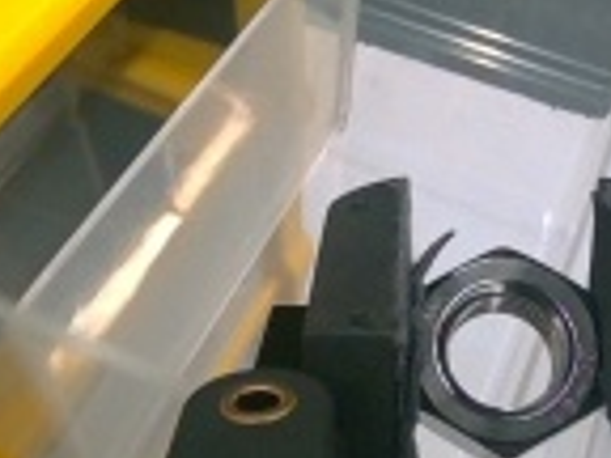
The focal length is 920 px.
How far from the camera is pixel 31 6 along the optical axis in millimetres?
147

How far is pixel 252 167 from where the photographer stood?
0.651ft

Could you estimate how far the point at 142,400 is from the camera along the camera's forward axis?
13.4 cm

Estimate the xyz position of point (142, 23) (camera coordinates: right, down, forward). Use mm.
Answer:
(-45, -58, 264)

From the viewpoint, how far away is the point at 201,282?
0.649 ft

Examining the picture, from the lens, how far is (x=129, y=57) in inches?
10.46

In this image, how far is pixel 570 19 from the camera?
19.0 cm

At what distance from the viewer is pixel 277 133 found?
0.21m

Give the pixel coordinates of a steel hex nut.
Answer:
[498,354]

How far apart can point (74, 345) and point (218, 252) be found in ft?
0.25

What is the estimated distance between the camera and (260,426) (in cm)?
6.9

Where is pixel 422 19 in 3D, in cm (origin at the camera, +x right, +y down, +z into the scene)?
(2.8, -4.9, 21.1)
